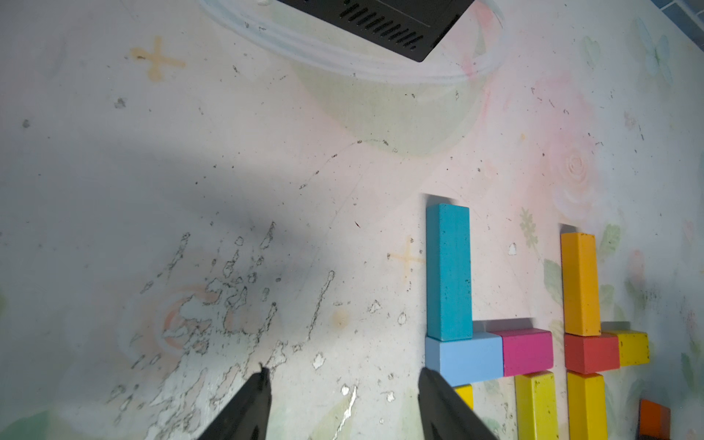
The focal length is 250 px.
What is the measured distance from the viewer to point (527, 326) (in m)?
0.216

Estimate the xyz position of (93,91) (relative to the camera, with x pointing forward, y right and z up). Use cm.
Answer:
(12.1, -12.4, 6.4)

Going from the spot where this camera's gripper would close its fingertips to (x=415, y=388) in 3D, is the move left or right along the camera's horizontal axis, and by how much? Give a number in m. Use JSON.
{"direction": "right", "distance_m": 0.048}

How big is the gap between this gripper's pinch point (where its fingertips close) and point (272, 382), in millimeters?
67

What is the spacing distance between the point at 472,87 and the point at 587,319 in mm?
222

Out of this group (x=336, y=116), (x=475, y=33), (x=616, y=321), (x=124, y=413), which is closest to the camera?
(x=124, y=413)

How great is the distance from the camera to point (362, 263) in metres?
0.164

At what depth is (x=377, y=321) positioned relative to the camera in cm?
16.5

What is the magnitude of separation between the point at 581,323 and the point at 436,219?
17.7cm

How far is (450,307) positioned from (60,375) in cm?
20.7

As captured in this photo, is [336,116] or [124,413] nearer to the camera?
[124,413]

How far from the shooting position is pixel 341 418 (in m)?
0.151

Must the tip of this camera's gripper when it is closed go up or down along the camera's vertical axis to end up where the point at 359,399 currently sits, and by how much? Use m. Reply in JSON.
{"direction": "down", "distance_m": 0.050}

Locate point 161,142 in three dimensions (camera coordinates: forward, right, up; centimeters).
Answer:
(13.0, -9.7, 4.3)

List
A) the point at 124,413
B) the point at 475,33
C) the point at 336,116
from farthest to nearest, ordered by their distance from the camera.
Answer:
the point at 475,33
the point at 336,116
the point at 124,413

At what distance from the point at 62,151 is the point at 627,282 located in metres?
0.491

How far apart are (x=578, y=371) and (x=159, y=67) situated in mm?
380

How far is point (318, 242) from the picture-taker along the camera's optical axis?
15.5 cm

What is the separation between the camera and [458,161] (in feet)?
0.664

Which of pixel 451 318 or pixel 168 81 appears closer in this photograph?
pixel 168 81

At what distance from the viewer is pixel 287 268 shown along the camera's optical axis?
14.7 centimetres

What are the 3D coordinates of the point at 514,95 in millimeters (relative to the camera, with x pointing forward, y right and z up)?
(234, 160, 119)

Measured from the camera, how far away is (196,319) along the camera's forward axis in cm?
12.9

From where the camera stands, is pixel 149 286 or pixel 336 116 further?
pixel 336 116

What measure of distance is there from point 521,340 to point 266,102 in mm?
244

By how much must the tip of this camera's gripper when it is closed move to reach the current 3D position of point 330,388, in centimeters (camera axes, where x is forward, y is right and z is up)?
(5.5, -0.9, -3.9)

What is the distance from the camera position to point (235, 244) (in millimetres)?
138
